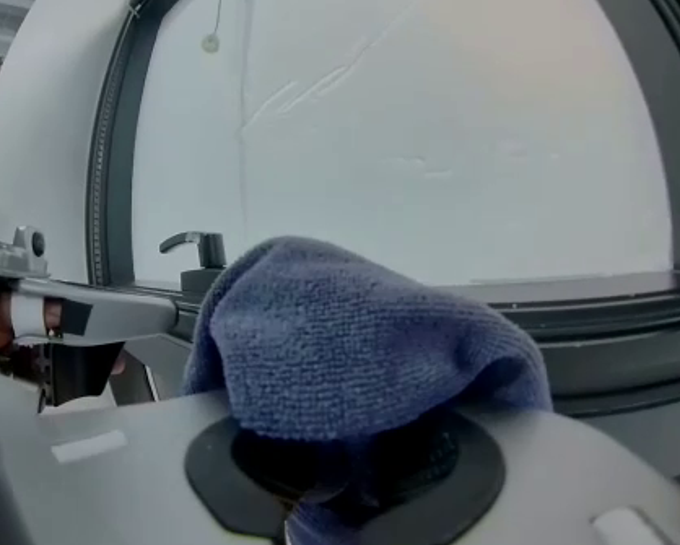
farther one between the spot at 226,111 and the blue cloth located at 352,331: The spot at 226,111
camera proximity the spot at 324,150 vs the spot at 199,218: The spot at 324,150
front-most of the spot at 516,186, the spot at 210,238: The spot at 516,186
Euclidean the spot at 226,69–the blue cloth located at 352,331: 15.6 inches
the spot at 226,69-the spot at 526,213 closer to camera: The spot at 526,213
